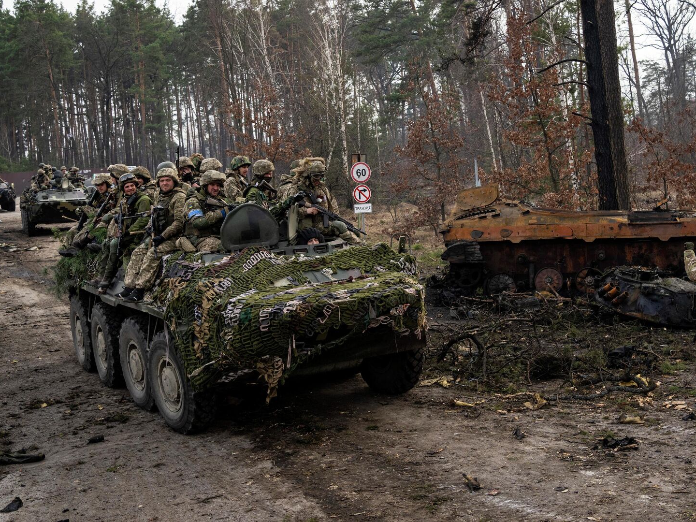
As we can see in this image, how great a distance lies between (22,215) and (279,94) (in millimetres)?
13562

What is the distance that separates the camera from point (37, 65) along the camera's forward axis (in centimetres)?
5310

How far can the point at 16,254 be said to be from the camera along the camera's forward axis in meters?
21.9

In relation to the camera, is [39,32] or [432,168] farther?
[39,32]

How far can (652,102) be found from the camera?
4695cm

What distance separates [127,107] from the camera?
57824mm

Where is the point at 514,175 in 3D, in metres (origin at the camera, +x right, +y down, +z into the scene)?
(4.30, -2.21, 20.16)

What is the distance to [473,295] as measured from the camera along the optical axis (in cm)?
1467

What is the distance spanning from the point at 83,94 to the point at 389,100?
32.9 m

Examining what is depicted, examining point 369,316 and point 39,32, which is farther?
point 39,32

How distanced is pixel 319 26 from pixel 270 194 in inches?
1029

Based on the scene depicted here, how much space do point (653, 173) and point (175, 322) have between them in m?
16.9

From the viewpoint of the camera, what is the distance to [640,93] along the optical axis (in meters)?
34.1

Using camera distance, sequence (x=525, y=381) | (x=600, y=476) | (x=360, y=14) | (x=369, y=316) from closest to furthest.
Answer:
(x=600, y=476), (x=369, y=316), (x=525, y=381), (x=360, y=14)

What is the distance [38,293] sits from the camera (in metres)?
16.6

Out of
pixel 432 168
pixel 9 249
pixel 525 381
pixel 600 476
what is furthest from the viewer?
pixel 432 168

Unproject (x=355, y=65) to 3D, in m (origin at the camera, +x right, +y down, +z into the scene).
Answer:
(0.46, -11.14, 44.65)

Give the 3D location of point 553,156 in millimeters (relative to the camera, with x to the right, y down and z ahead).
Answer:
(5334, -2702, 20144)

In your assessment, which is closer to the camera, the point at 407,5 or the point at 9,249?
the point at 9,249

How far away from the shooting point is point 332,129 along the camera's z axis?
1243 inches

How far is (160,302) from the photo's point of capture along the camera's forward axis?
24.5ft

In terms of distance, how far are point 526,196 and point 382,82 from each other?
3411cm

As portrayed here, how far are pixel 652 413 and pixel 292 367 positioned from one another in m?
3.37
